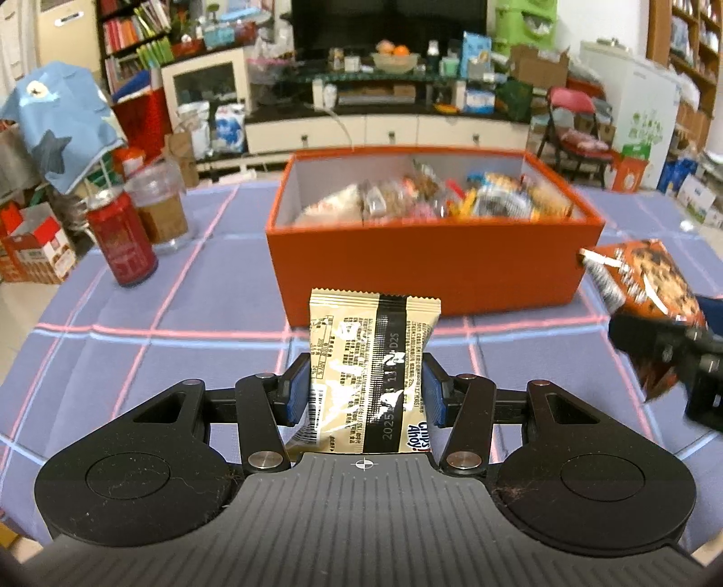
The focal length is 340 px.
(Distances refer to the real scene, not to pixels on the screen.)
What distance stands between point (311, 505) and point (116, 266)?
0.41m

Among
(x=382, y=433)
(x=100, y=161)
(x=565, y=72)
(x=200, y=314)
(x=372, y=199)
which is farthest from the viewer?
(x=565, y=72)

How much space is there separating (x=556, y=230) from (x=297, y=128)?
4.732 ft

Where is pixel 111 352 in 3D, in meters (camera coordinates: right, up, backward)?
(-0.265, -0.072, -0.268)

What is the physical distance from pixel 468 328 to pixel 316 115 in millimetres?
1422

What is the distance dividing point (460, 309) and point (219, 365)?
0.22 m

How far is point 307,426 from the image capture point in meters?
0.13

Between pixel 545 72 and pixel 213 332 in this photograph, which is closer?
pixel 213 332

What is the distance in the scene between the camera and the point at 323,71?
1.37 meters

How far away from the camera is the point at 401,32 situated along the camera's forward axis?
4.442 ft

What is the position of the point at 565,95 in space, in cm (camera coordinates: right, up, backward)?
(90.1, 85.7, -117.7)

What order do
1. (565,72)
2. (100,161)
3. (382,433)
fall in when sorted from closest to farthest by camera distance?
1. (382,433)
2. (100,161)
3. (565,72)

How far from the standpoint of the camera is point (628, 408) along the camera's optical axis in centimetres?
21.3

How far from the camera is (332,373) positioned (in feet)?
0.46

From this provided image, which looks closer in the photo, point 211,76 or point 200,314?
point 200,314

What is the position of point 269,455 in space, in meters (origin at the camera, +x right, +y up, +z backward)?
(-0.021, -0.037, -0.063)

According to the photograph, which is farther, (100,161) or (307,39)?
(307,39)

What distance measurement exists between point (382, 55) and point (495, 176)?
1.35 metres

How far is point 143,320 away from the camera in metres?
0.30

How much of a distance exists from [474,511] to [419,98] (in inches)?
68.09

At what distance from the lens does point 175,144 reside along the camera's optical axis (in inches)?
52.08

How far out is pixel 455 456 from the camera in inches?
2.50

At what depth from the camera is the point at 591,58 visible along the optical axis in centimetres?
135.7
